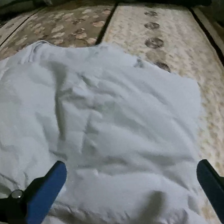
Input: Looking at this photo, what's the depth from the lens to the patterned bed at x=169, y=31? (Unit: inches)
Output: The depth is 15.0 inches.
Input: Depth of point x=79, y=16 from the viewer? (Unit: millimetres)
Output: Roughly 471 millimetres from the viewpoint.
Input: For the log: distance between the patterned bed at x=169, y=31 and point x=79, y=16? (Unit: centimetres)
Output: Approximately 30.8 centimetres.
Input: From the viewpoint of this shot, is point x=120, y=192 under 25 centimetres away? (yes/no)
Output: yes
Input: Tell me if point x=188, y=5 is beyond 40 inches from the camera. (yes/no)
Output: no
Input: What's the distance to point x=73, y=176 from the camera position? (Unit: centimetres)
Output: About 13.8 centimetres from the camera.
